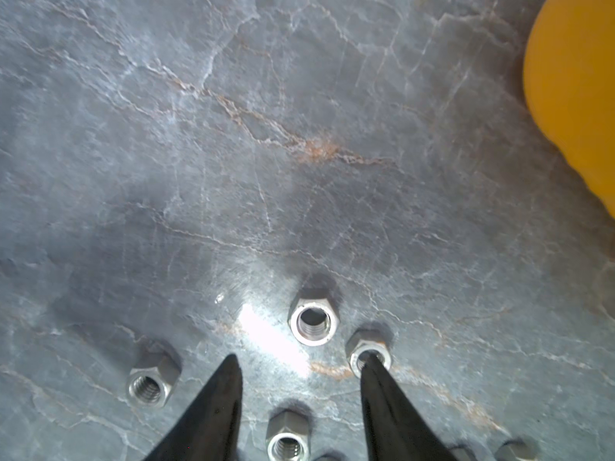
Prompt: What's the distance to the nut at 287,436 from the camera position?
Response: 14.9 cm

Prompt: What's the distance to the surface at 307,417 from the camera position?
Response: 15.0 cm

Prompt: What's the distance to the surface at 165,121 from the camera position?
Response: 11.7 cm

